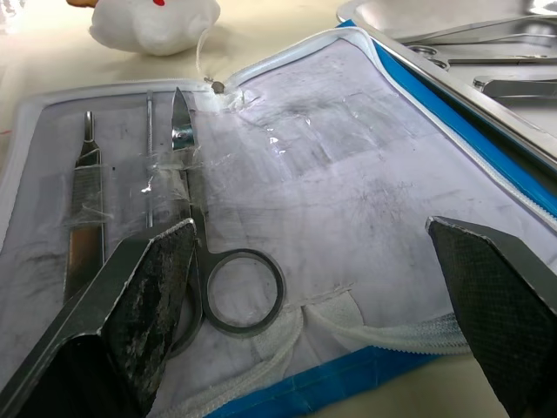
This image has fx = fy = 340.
- Check if the spot at pixel (164,245) is closer to camera than the soft white toy at (157,21). (yes/no)
- Yes.
- Check if the spot at pixel (448,204) is closer to camera than the spot at pixel (445,336). (yes/no)
- No.
- Check if the spot at pixel (469,182) is closer to camera than the spot at pixel (295,344). (yes/no)
- No.
- Check if the spot at pixel (14,76) is closer to camera than the spot at pixel (139,382). (yes/no)
- No.
